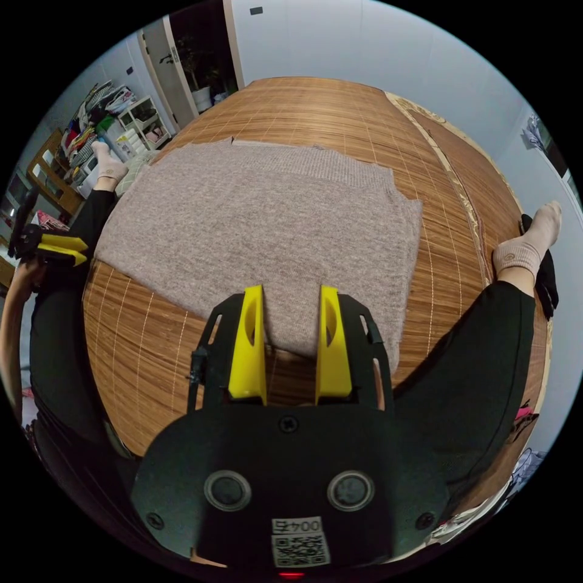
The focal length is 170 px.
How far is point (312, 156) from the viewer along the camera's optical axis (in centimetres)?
26.5

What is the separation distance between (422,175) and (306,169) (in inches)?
11.34

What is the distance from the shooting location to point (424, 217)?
243mm

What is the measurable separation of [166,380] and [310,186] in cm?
37.7

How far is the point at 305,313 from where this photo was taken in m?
0.188

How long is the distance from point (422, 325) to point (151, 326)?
1.348 ft

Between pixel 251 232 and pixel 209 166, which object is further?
pixel 209 166

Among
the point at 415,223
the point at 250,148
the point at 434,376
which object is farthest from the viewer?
the point at 250,148

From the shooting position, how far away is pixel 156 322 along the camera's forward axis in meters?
0.209

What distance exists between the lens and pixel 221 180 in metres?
0.251

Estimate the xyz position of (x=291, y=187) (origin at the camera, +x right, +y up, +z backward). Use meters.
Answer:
(-0.004, 0.173, -0.242)

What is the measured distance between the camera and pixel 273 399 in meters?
0.187

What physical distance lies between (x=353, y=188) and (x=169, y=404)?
0.451 metres

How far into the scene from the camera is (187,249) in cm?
21.5

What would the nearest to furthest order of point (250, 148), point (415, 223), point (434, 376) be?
point (434, 376), point (415, 223), point (250, 148)

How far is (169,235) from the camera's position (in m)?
0.222

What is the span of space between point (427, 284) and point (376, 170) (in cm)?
24.0

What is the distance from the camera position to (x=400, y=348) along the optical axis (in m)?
0.198

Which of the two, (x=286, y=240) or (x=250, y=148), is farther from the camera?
(x=250, y=148)

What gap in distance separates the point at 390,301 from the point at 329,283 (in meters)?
0.082

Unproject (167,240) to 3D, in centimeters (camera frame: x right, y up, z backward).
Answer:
(-20.5, 8.8, -22.0)

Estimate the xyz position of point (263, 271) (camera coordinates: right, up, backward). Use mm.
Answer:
(-38, 29, -206)

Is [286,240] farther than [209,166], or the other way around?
[209,166]
